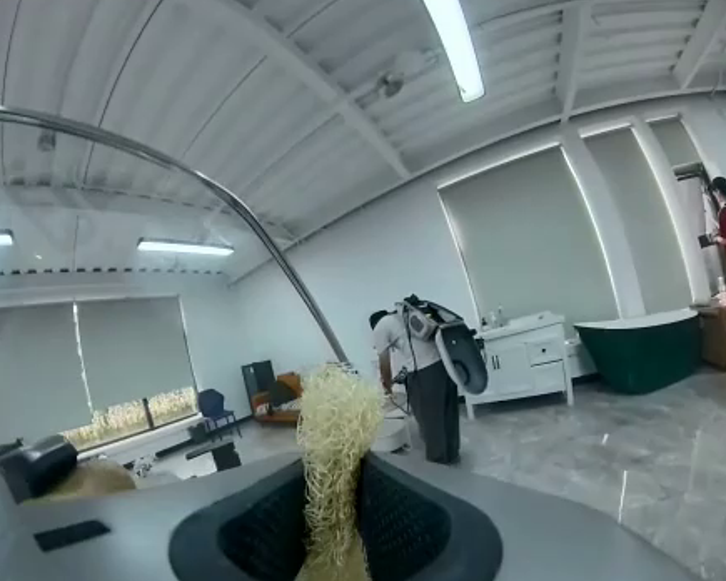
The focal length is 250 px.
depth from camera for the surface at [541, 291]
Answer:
Close to 8.0 ft.
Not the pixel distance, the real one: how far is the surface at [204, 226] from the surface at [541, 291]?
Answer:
That's roughly 12.3 ft.
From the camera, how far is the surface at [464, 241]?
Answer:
Roughly 9.4 ft from the viewpoint.
